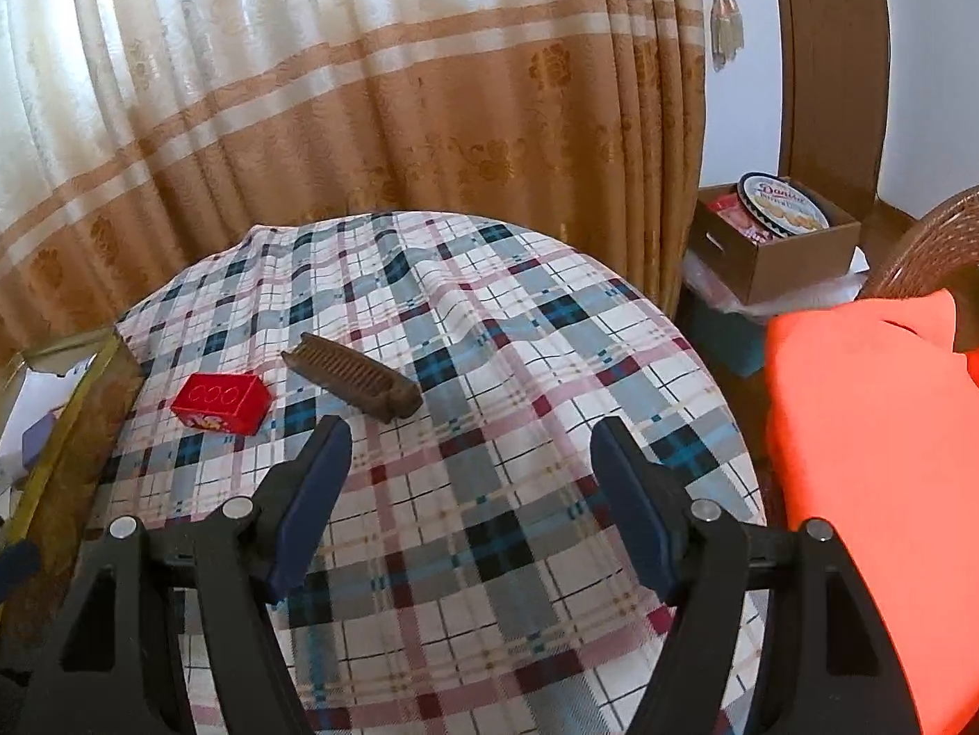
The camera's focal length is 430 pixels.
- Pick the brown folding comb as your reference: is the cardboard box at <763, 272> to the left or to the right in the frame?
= right
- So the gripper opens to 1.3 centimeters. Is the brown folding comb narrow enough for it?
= no
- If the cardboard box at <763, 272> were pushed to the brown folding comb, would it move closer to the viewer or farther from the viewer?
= closer
